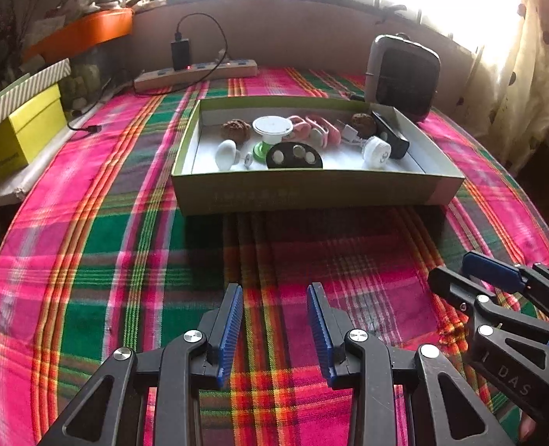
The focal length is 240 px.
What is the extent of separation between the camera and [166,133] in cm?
24.9

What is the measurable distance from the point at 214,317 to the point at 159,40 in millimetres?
669

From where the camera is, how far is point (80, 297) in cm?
11.6

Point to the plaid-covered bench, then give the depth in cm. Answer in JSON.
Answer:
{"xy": [126, 237], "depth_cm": 15.1}

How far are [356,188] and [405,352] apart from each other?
11.8 centimetres

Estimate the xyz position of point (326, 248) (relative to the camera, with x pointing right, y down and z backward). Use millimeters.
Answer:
(34, 17, -154)

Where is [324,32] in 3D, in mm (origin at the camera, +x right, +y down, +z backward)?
(126, -487, -465)

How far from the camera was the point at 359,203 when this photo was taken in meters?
0.176

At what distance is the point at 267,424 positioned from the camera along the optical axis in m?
0.084

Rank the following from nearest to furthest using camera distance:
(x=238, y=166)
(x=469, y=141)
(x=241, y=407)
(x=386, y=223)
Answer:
(x=241, y=407)
(x=386, y=223)
(x=238, y=166)
(x=469, y=141)

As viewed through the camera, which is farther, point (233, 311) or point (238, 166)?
point (238, 166)

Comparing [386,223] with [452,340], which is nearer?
[452,340]

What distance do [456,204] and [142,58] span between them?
725 mm

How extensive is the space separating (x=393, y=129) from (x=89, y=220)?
1.018 ft

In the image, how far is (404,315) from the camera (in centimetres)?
12.3

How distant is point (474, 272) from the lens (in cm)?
13.3

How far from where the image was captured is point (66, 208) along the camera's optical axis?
0.540 ft

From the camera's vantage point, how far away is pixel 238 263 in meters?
0.144
